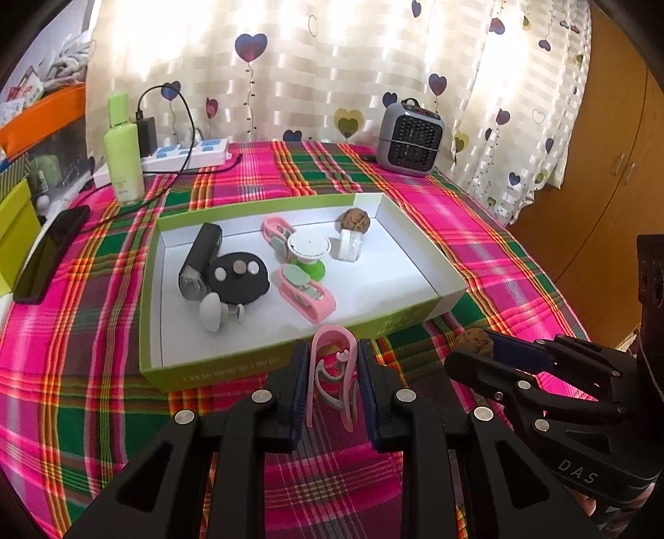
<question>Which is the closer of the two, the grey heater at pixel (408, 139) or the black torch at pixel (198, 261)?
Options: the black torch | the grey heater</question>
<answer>the black torch</answer>
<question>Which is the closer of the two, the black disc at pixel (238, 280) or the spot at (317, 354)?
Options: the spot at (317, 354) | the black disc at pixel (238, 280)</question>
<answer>the spot at (317, 354)</answer>
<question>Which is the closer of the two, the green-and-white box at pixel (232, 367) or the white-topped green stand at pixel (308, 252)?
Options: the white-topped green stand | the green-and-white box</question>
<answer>the green-and-white box</answer>
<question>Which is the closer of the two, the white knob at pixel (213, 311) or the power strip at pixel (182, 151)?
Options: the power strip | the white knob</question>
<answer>the white knob</answer>
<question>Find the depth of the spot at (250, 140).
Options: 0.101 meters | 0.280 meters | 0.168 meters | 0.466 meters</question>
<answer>0.466 meters</answer>
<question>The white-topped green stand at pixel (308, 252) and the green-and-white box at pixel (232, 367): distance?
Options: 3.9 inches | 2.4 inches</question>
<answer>3.9 inches</answer>
